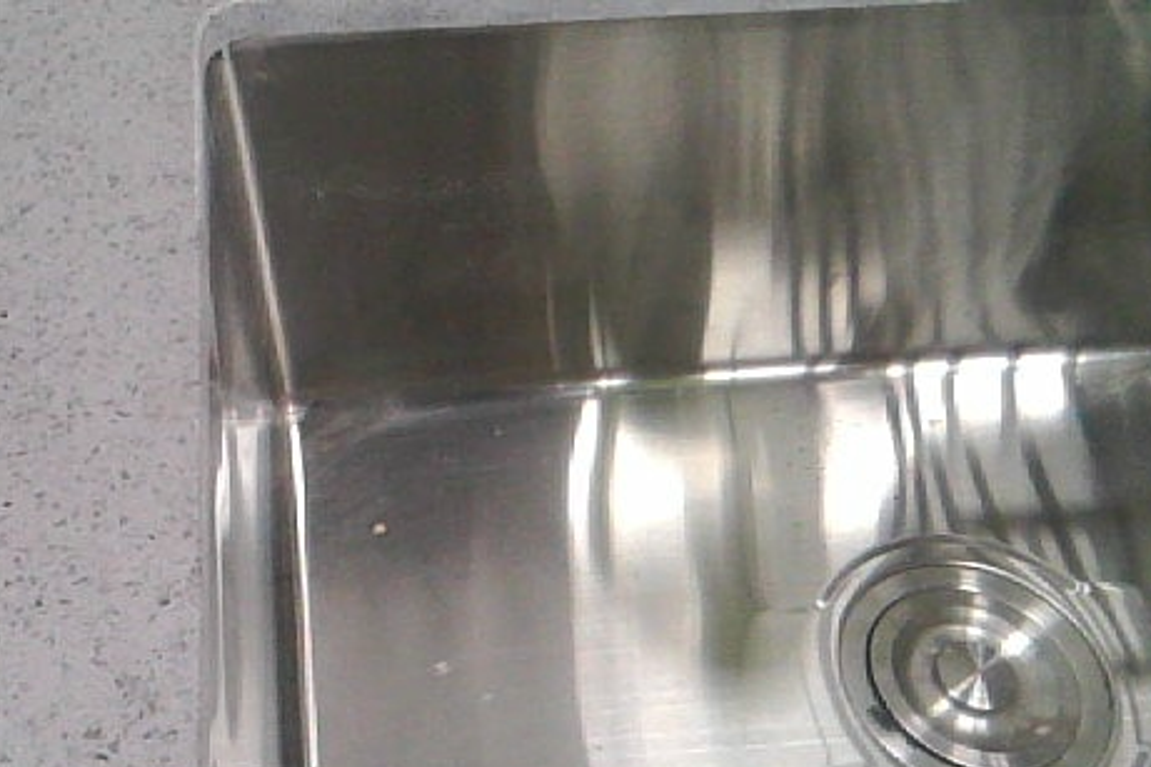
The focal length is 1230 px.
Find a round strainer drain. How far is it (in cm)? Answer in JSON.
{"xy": [962, 650], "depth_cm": 51.3}
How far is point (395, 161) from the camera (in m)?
0.464
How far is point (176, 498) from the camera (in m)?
0.306
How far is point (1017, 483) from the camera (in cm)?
55.6
